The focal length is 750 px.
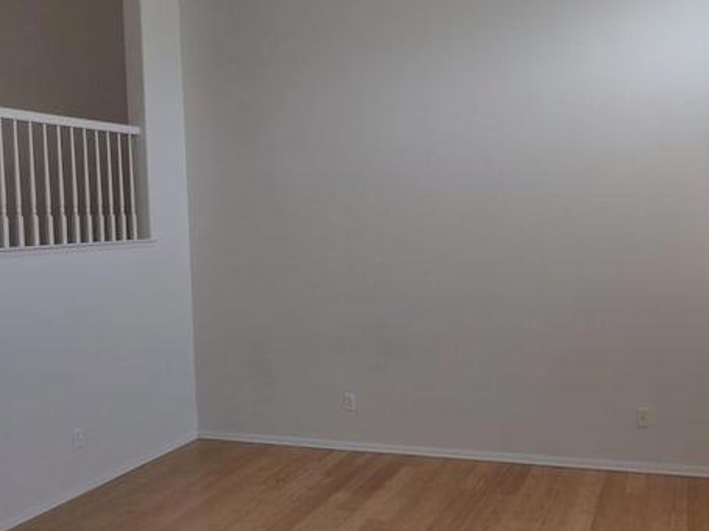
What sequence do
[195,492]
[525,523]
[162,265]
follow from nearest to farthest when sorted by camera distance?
1. [525,523]
2. [195,492]
3. [162,265]

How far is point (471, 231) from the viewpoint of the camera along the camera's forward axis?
434cm

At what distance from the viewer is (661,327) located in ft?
13.0

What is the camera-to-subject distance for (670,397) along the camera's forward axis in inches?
157

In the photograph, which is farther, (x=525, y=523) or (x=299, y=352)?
(x=299, y=352)

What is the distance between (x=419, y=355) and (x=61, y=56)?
3.32 meters

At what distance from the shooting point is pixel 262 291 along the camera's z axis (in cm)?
493

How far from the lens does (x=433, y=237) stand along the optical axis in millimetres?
4431

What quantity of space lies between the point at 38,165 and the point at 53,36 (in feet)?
3.05

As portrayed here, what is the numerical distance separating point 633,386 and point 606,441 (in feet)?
1.12

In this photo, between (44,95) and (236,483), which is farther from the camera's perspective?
(44,95)

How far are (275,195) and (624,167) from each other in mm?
2146

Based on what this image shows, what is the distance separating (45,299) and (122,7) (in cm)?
232

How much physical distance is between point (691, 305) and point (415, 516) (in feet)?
5.91

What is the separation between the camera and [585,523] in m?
3.45

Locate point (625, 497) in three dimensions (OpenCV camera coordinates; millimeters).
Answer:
(1349, 1155, 3723)

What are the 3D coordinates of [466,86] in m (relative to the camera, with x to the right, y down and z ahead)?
(0.65, -1.03, 4.28)

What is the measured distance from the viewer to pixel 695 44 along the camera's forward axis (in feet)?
12.4

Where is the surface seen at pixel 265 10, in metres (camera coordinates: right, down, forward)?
(-0.56, -1.62, 4.78)

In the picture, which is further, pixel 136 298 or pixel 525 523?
pixel 136 298

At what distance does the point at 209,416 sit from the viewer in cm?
515

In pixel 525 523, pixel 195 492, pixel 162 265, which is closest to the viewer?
pixel 525 523

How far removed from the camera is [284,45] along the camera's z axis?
474cm
